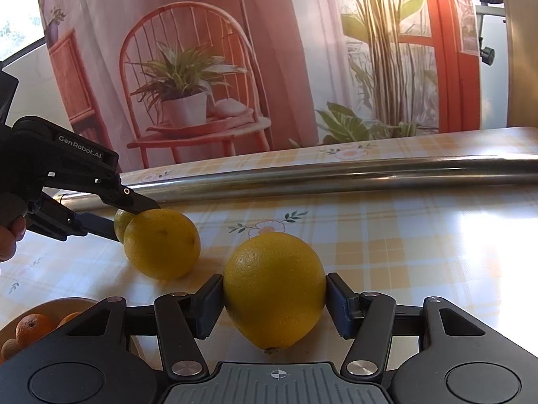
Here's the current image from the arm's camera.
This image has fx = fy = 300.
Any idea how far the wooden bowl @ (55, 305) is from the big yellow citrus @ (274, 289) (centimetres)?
around 18.0 cm

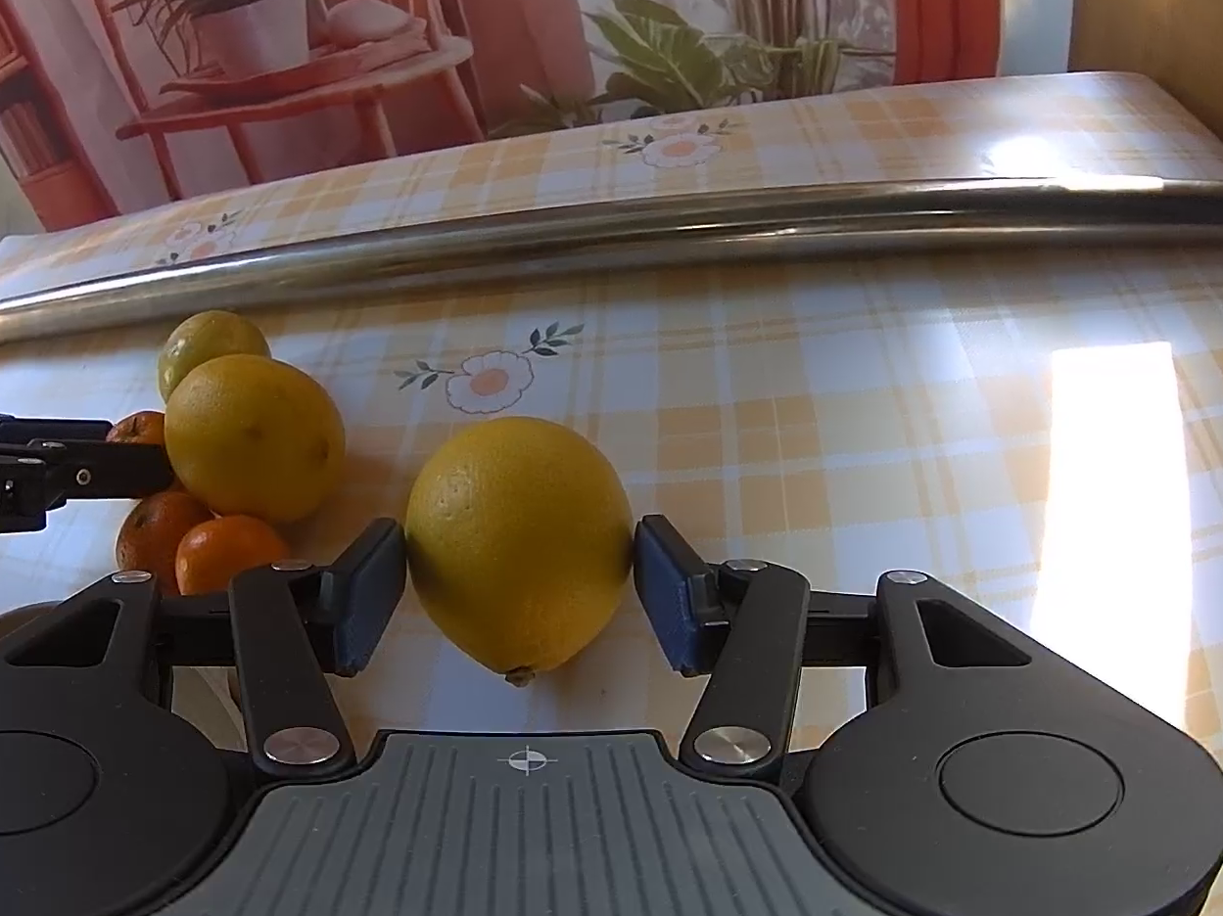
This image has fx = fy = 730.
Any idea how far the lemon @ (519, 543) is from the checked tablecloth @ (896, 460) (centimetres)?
around 12.4 cm

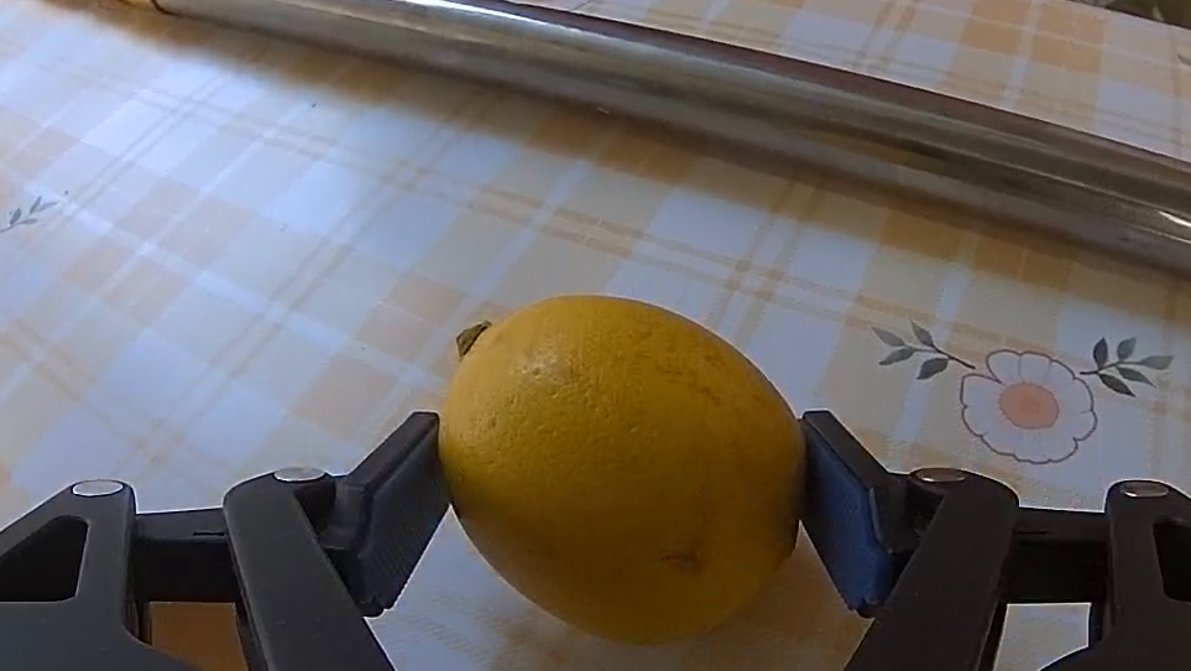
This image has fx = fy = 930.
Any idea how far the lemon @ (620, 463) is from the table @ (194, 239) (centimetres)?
around 18.5 cm

